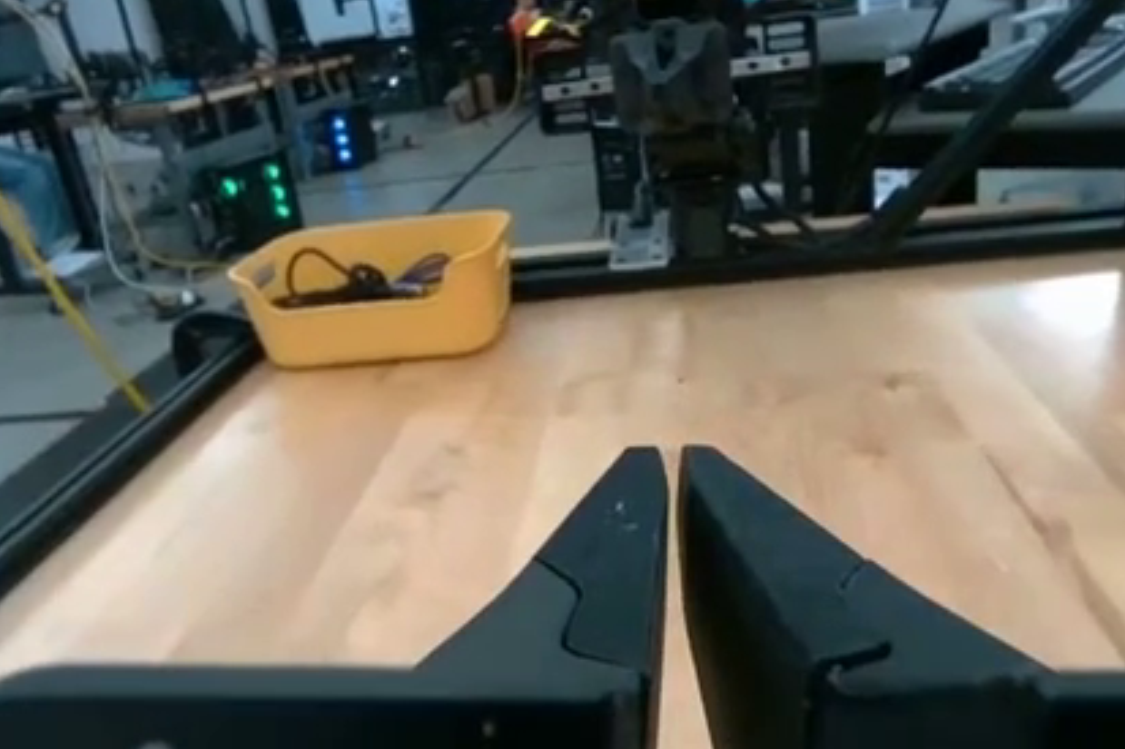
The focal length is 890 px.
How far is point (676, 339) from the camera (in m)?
0.643
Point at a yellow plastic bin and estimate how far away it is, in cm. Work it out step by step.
Pixel: (450, 322)
Opposite edges: (243, 303), (506, 279)
Size in the image = sqrt((506 - 243)^2 + (303 - 279)^2) = 264 px
Actual size: about 19.5 cm
Distance = focal length * actual size / size in the image = 890 * 19.5 / 264 = 65.7 cm
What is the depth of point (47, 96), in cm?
389.3
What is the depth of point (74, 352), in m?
3.546
